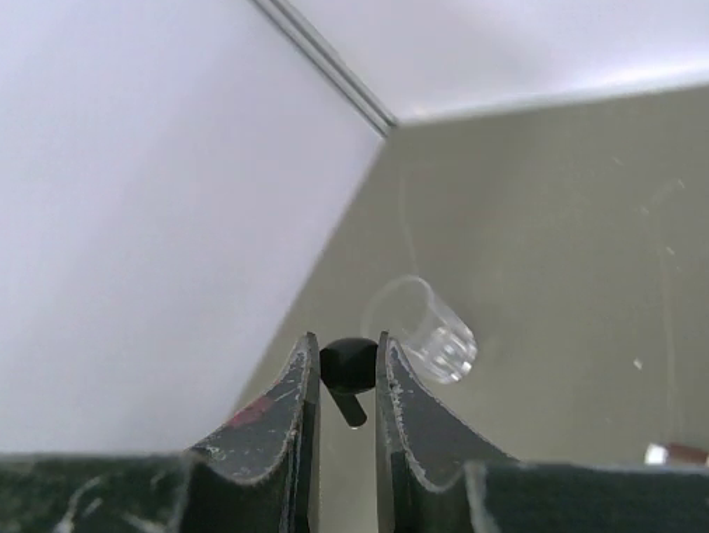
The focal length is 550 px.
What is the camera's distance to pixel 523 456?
45.5 centimetres

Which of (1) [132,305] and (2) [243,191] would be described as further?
(2) [243,191]

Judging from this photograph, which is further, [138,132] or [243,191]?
[243,191]

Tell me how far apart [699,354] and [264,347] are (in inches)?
24.56

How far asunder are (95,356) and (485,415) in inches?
20.35

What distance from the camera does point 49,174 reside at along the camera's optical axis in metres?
0.680

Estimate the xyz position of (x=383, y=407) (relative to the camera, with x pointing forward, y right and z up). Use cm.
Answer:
(9.9, 0.5, -2.6)

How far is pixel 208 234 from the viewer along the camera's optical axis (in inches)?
31.73

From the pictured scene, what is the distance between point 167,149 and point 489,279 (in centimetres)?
47.0

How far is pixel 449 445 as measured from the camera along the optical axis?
0.258 ft

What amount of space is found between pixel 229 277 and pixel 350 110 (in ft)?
1.141

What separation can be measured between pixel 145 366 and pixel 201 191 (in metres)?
0.259

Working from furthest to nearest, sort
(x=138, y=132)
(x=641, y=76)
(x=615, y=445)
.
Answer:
(x=138, y=132) → (x=641, y=76) → (x=615, y=445)

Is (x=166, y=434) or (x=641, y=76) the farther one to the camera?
(x=166, y=434)

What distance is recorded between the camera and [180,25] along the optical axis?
75.3 centimetres

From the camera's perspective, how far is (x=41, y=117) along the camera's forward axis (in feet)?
2.195

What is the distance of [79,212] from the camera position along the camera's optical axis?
704 mm

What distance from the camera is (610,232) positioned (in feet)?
1.693

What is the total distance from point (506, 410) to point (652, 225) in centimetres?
21.4

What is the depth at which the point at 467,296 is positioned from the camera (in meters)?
0.597

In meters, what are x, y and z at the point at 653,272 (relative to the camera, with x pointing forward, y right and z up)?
(0.464, 0.258, -0.006)

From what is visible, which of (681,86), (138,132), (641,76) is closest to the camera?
(681,86)

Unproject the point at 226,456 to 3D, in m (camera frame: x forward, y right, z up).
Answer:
(0.074, -0.017, -0.026)
